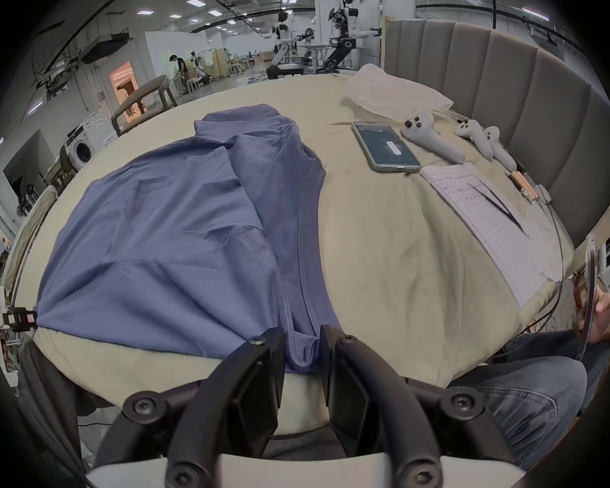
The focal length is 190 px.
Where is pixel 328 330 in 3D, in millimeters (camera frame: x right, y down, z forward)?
(12, 46, 96)

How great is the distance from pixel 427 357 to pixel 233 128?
417 mm

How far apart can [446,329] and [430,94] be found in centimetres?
53.7

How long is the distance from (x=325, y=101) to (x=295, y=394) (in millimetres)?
552

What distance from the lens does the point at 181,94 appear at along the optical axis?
164.57 inches

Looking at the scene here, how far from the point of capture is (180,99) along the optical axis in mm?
3863

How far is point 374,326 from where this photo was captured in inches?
4.91

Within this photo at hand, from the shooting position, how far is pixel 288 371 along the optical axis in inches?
4.24

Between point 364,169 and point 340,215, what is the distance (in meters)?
0.088

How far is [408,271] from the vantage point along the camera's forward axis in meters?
0.146

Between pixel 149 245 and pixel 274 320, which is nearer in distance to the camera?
pixel 274 320

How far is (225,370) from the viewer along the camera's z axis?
0.061m

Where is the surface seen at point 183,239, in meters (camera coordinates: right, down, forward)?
(-0.120, -0.004, 0.168)

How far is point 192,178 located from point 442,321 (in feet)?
1.038

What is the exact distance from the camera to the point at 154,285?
0.447ft

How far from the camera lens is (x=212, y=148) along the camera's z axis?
277 mm

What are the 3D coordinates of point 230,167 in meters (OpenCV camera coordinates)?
(-0.097, -0.100, 0.230)

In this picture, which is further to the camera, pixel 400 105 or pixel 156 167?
pixel 400 105

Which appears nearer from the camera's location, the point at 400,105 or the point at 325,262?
the point at 325,262

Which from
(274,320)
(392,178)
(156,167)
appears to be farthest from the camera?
(156,167)

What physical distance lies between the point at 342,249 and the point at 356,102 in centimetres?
40.7

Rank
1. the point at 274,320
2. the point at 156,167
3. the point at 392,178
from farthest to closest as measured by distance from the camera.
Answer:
the point at 156,167
the point at 392,178
the point at 274,320

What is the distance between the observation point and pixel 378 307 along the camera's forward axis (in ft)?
0.434
